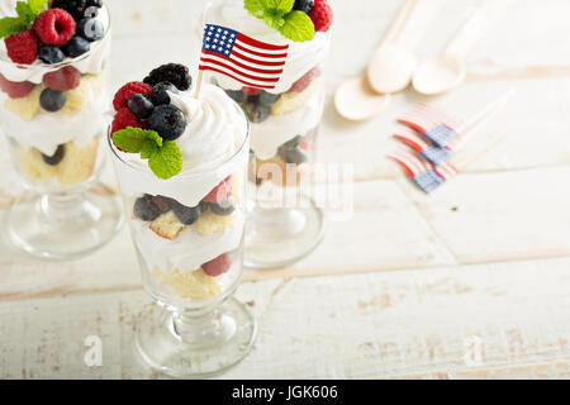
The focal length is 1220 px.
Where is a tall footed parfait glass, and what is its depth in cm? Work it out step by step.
Pixel: (193, 244)
Edge pixels: (188, 376), (205, 85)
Size in the image = √((205 − 188)² + (376 − 85)²) = 291 px
Actual size ≈ 15.3 cm
Distance = focal length × actual size ÷ size in the image = 1220 × 15.3 ÷ 291 = 64.1 cm
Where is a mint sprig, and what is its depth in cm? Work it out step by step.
Pixel: (151, 149)
Edge pixels: (118, 130), (181, 168)
Size in the image = √((181 − 118)² + (168 − 130)²) = 74 px
Actual size ≈ 3.6 cm
Distance = focal length × actual size ÷ size in the image = 1220 × 3.6 ÷ 74 = 59.4 cm
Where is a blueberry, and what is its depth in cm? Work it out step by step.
Pixel: (167, 122)
Edge pixels: (153, 110), (183, 133)
Size in the image = √((183 − 153)² + (133 − 110)²) = 38 px
Actual size ≈ 1.8 cm
Distance = focal length × actual size ÷ size in the image = 1220 × 1.8 ÷ 38 = 57.8 cm
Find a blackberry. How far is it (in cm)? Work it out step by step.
Pixel: (170, 76)
Edge pixels: (145, 77), (191, 79)
Size in the image = √((191 − 145)² + (79 − 77)²) = 46 px
Actual size ≈ 2.4 cm
Distance = focal length × actual size ÷ size in the image = 1220 × 2.4 ÷ 46 = 63.7 cm
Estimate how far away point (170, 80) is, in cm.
61.7
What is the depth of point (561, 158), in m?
0.83
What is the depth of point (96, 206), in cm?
80.3
